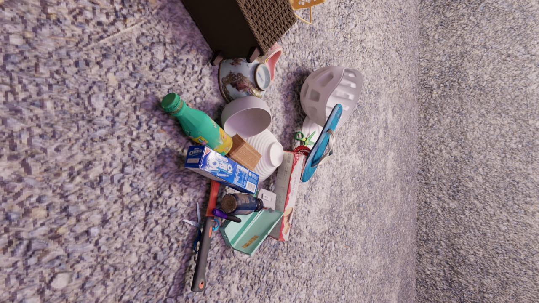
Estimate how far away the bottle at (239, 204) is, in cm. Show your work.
Endpoints: (220, 204), (263, 204)
True span ≈ 11.4 cm
Span in pixels = 263 - 220 = 43 px
Focal length ≈ 390 px
Depth = focal length · true span / span in pixels = 390 · 11.4 / 43 = 103.4 cm
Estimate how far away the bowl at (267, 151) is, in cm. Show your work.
Endpoints: (247, 137), (267, 178)
True span ≈ 13.5 cm
Span in pixels = √((267 - 247)² + (178 - 137)²) = 46 px
Depth = focal length · true span / span in pixels = 390 · 13.5 / 46 = 114.5 cm
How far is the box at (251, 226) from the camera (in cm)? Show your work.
Endpoints: (274, 194), (230, 247)
True span ≈ 19.5 cm
Span in pixels = √((274 - 230)² + (247 - 194)²) = 69 px
Depth = focal length · true span / span in pixels = 390 · 19.5 / 69 = 110.2 cm
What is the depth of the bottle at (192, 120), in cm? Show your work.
Endpoints: (164, 96), (227, 153)
True span ≈ 20.0 cm
Span in pixels = √((227 - 164)² + (153 - 96)²) = 85 px
Depth = focal length · true span / span in pixels = 390 · 20.0 / 85 = 91.8 cm
